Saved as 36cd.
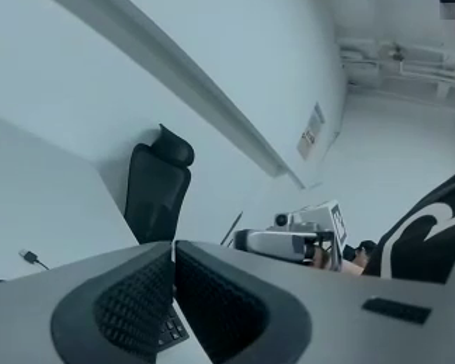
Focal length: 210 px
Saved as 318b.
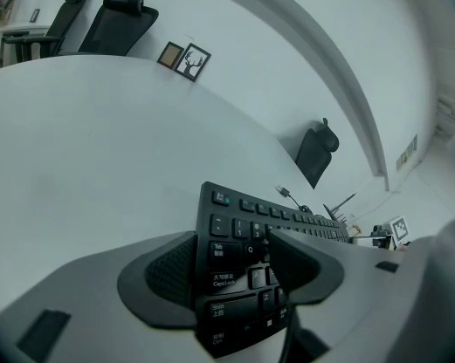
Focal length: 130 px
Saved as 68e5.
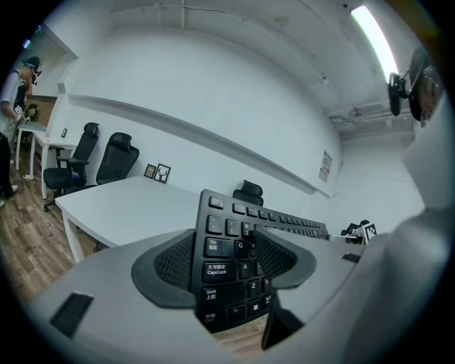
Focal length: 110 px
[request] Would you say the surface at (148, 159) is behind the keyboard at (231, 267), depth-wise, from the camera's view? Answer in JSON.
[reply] {"result": true}
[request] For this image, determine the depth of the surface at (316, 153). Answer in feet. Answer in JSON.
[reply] {"result_ft": 3.6}
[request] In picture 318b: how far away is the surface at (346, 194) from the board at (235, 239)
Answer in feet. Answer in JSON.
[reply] {"result_ft": 6.9}
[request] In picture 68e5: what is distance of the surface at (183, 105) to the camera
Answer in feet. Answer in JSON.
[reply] {"result_ft": 2.2}
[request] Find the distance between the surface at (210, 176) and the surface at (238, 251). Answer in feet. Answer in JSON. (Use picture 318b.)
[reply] {"result_ft": 0.4}
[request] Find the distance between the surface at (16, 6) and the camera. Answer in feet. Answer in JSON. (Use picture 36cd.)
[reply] {"result_ft": 1.3}
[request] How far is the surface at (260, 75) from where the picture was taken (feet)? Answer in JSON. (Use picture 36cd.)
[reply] {"result_ft": 4.4}
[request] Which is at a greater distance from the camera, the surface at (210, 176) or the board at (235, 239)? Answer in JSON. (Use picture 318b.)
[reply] {"result": "surface at (210, 176)"}
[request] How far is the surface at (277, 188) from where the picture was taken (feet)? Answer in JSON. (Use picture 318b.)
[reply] {"result_ft": 0.9}
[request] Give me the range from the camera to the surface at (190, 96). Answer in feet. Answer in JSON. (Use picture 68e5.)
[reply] {"result_ft": 2.2}
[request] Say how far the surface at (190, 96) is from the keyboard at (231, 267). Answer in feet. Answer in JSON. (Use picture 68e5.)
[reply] {"result_ft": 3.2}
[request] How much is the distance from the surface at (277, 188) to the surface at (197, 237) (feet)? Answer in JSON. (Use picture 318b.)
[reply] {"result_ft": 0.8}
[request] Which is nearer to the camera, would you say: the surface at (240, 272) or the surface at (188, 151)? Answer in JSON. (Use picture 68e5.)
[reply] {"result": "surface at (240, 272)"}
